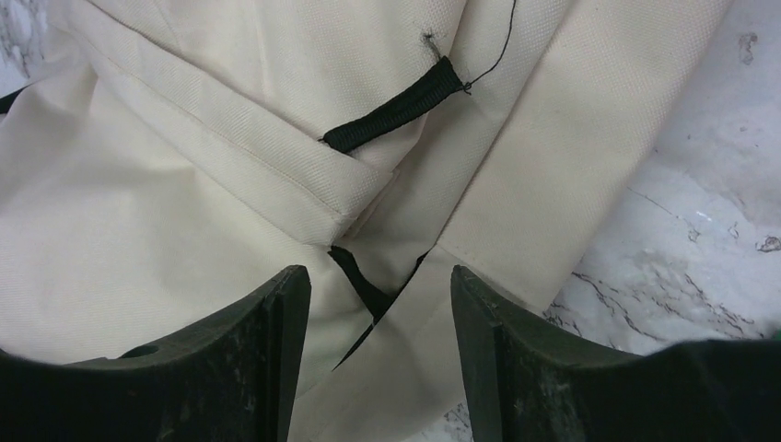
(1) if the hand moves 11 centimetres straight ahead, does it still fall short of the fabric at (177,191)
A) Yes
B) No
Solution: B) No
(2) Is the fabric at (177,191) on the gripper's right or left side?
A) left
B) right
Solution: A) left
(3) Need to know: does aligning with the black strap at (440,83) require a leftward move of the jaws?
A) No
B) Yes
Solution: A) No
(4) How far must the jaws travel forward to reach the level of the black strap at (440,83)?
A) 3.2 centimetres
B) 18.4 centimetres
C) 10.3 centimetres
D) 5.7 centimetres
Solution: A) 3.2 centimetres
